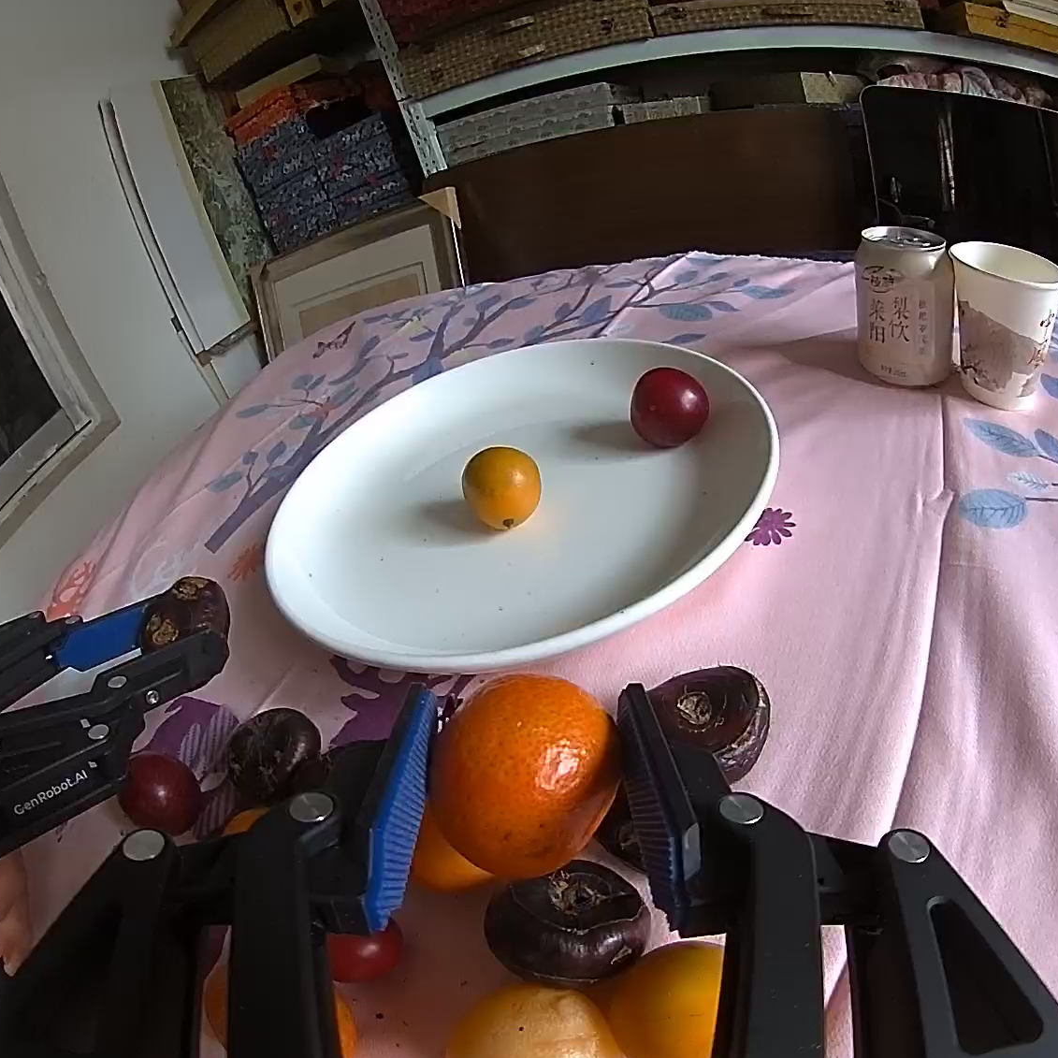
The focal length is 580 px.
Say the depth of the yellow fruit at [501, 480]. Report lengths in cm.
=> approx. 25.9cm
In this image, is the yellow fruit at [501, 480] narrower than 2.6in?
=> yes
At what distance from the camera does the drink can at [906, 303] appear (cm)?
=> approx. 24.9cm
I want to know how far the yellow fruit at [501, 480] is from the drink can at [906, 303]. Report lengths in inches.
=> approx. 9.8in
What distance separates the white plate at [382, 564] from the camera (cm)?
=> approx. 28.1cm
